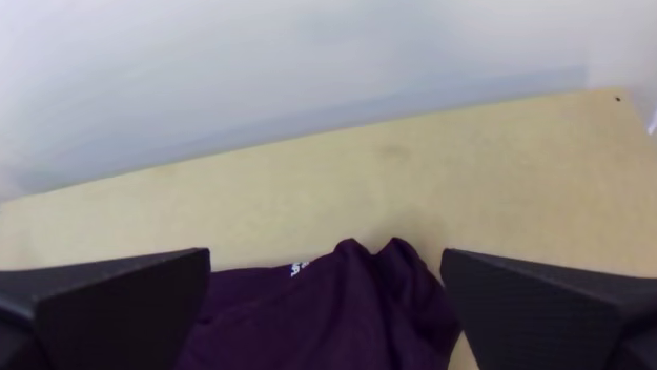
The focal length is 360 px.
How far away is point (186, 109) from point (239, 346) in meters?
0.34

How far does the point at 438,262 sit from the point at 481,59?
0.901 feet

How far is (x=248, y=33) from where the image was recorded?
0.39 metres

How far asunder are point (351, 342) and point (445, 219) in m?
0.14

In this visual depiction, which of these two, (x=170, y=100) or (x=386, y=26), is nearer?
(x=386, y=26)

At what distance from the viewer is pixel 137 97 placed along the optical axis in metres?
0.47

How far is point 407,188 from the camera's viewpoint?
0.36 meters

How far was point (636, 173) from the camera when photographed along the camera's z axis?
280 millimetres

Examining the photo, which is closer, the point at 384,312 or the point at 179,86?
the point at 384,312

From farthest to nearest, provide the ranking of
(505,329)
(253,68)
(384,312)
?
(253,68) > (384,312) > (505,329)

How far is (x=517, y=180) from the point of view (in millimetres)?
324

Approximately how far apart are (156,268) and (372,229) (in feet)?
0.94

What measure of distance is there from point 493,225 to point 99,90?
0.54 m

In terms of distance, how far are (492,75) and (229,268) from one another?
0.41 metres

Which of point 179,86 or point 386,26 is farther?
point 179,86

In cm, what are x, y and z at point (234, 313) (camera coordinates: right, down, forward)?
(-8.6, 12.0, 31.2)

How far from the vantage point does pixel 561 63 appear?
415 millimetres

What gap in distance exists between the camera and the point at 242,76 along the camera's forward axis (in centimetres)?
44.2

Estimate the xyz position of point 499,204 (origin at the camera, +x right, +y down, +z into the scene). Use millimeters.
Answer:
(164, 20, 319)

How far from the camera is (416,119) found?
39.1 centimetres

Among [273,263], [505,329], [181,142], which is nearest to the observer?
[505,329]

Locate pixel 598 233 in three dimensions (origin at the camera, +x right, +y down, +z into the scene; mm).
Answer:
(258, 51, 273)

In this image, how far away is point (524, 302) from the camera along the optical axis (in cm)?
6.5
